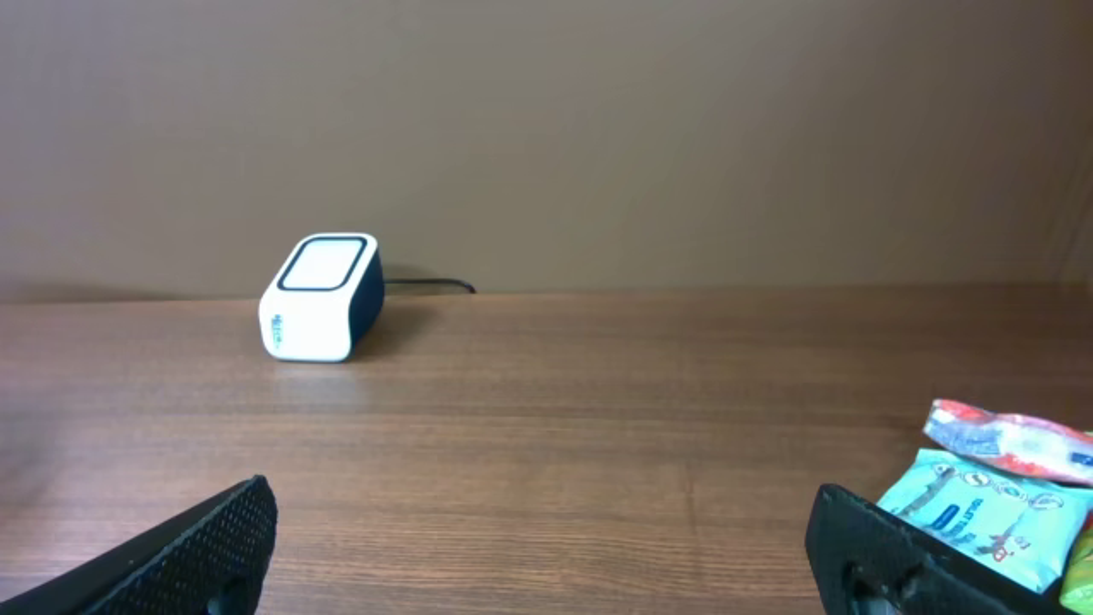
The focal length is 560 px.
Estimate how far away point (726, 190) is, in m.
0.58
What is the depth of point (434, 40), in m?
0.53
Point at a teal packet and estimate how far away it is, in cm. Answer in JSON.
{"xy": [965, 515], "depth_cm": 29.4}
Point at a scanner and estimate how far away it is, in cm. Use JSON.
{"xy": [321, 298], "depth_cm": 50.2}
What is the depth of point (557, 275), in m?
0.64
